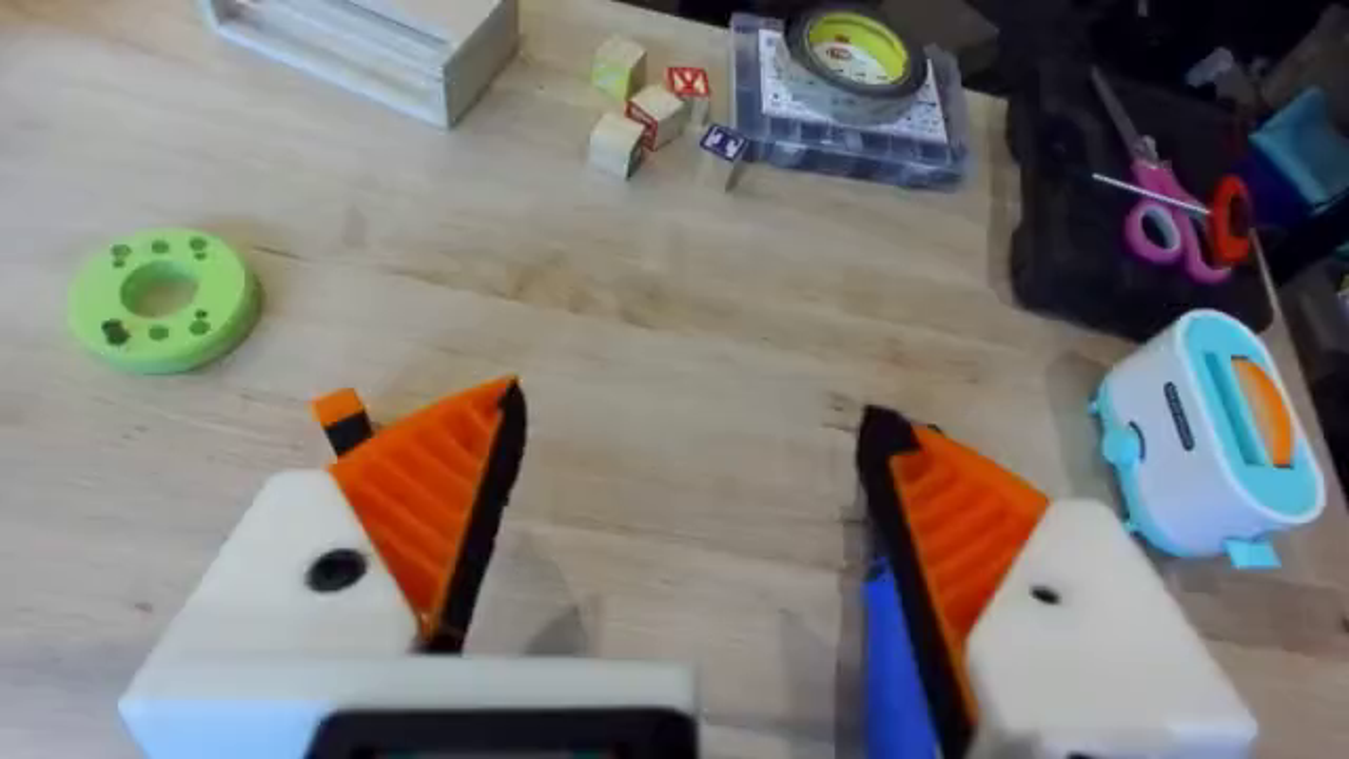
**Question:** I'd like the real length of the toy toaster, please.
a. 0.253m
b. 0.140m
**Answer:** b

